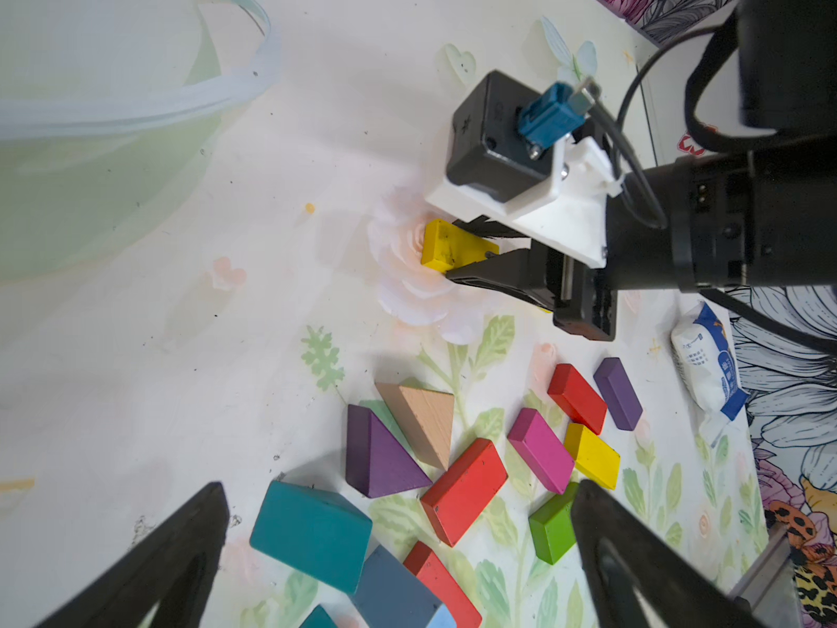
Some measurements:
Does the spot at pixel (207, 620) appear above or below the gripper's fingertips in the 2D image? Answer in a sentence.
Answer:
In the 2D image, the spot at pixel (207, 620) is below the gripper's fingertips.
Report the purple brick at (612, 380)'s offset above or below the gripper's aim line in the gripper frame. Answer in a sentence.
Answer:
The TCP, moving up or down in gripper coordinates to center on the purple brick at (612, 380), needs to go 12.3 cm down.
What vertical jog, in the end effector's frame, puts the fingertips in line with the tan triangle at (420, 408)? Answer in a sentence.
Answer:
The gripper's vertical error to the tan triangle at (420, 408), expressed in its own frame, is 5.3 cm down.
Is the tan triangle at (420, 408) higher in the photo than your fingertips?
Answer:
Yes.
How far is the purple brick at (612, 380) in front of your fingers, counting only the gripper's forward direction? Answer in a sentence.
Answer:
Along the tool axis, the purple brick at (612, 380) sits beyond the tool tip by 20.4 cm.
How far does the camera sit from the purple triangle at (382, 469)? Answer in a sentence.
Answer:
The estimated depth of the purple triangle at (382, 469) from the camera is 18.3 cm.
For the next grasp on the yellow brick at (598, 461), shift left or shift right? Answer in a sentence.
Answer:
From the hand's current position, the yellow brick at (598, 461) is to the right.
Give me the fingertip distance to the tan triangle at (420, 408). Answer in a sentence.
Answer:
The tan triangle at (420, 408) sits 10.6 cm from the gripper's fingertips.
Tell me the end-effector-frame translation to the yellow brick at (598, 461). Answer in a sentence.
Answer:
Measured from the fingertips in gripper coordinates, the yellow brick at (598, 461) lies 16.9 cm to the right, 16.4 cm down and 15.2 cm forward.
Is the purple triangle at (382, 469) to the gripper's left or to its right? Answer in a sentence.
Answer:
With respect to the fingers, the purple triangle at (382, 469) is located on the left.
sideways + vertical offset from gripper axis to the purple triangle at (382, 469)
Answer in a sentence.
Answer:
Aligning the claw with the purple triangle at (382, 469) in gripper coordinates takes 1.2 cm to the left and 6.7 cm down.
